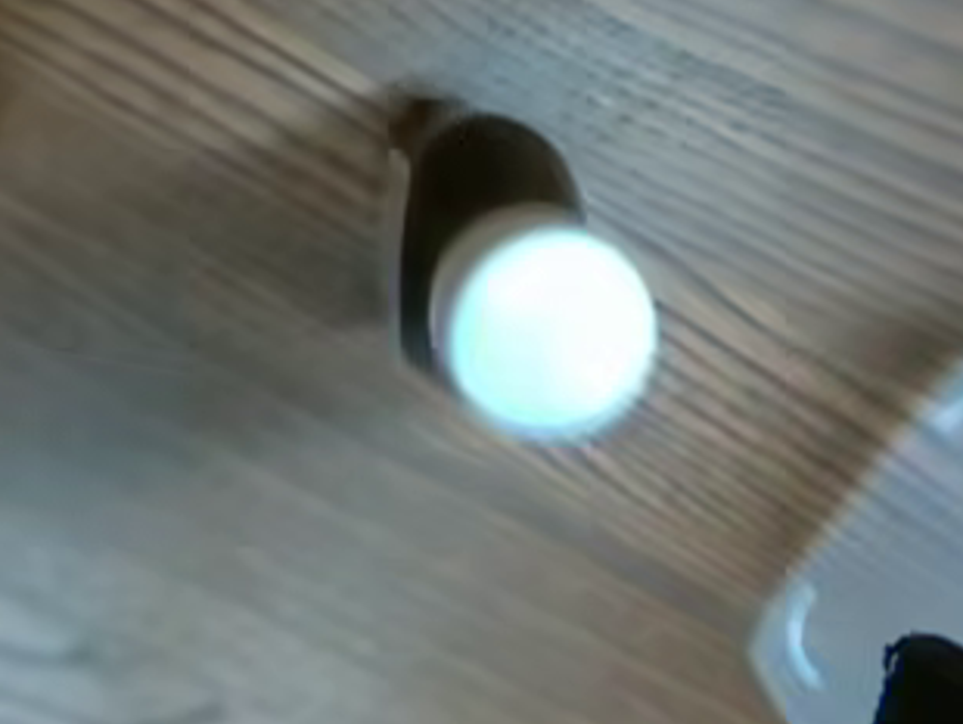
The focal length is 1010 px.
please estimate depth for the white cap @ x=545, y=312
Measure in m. Roughly 0.133 m.
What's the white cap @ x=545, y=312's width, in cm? About 3.2 cm.
